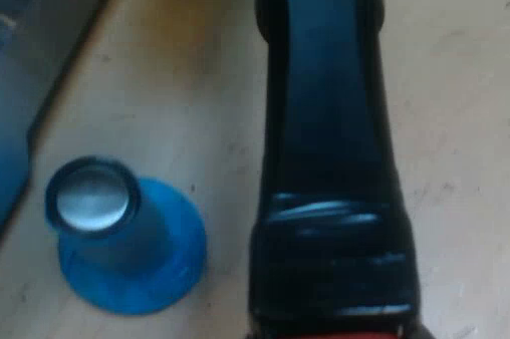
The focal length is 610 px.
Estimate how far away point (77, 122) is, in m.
0.238
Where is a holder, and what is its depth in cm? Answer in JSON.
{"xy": [137, 252], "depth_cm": 18.5}
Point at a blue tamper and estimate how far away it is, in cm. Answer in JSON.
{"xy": [120, 239], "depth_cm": 16.7}
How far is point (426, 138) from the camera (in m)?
0.250
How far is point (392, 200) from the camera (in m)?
0.101
